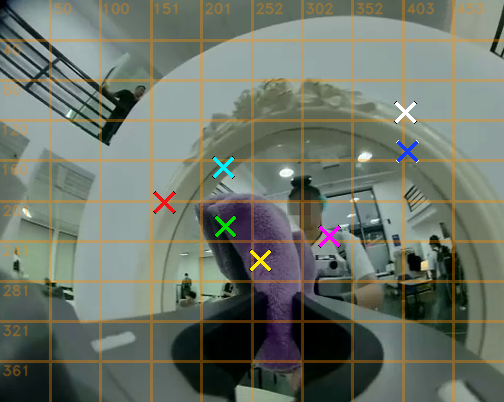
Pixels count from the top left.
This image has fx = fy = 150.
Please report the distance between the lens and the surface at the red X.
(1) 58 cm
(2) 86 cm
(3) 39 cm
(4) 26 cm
4
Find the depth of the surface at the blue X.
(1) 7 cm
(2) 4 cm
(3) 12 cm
3
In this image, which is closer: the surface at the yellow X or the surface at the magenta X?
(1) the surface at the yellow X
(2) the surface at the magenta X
1
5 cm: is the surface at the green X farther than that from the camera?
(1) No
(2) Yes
2
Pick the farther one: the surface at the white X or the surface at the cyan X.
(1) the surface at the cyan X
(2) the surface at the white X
1
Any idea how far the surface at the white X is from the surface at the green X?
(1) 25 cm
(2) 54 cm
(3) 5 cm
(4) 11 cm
1
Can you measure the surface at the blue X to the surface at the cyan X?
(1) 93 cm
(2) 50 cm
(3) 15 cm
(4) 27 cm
4
